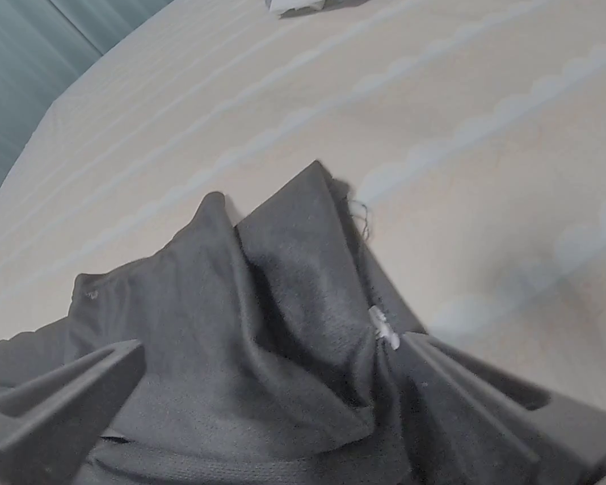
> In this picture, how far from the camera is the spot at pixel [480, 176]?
13.0 centimetres
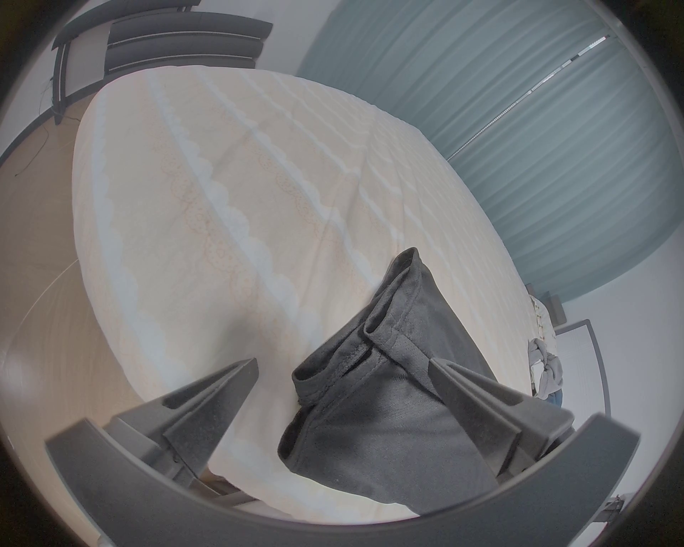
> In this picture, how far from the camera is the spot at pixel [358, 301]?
14.1 centimetres
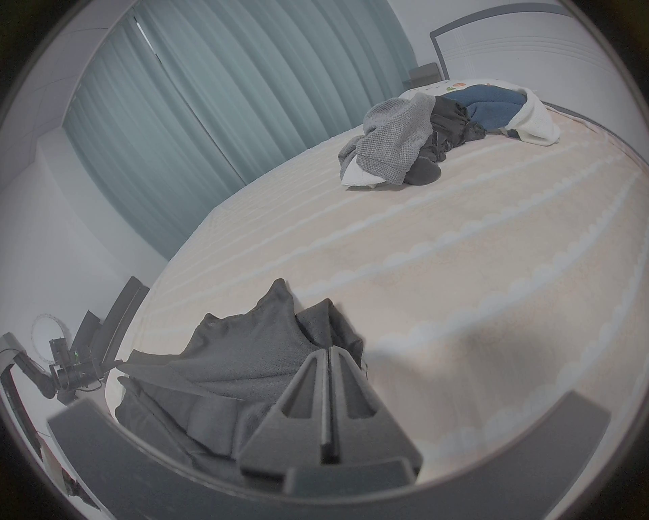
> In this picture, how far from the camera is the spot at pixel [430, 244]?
15.9 centimetres
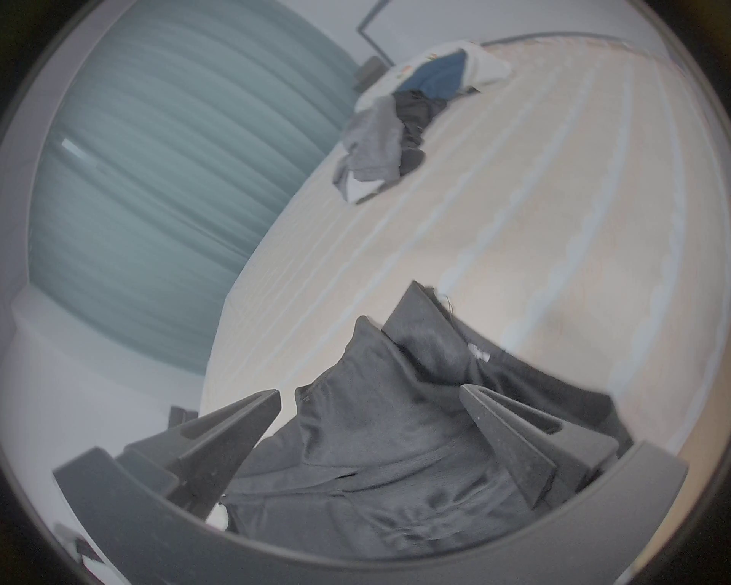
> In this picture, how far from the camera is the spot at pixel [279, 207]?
131.6 centimetres
